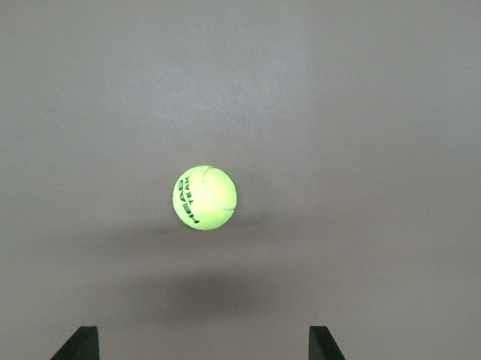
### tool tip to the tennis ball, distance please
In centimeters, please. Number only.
19.0

